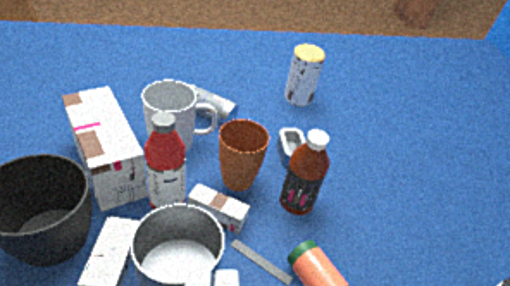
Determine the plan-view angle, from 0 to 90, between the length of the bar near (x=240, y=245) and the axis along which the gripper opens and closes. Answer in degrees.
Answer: 35
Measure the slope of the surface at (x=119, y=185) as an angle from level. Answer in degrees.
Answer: 90
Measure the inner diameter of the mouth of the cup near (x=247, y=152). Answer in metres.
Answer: 0.078
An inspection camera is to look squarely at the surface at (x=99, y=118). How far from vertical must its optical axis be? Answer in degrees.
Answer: 0
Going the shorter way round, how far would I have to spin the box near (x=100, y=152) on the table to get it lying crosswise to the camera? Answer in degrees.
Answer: 60
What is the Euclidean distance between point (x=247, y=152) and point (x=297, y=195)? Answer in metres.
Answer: 0.109
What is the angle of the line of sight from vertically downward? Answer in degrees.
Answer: 48
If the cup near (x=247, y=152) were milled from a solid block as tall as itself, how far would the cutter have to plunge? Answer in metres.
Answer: 0.102
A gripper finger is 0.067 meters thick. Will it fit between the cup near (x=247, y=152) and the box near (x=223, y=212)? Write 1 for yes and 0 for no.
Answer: 0
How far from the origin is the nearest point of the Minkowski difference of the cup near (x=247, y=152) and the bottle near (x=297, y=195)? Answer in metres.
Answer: 0.041
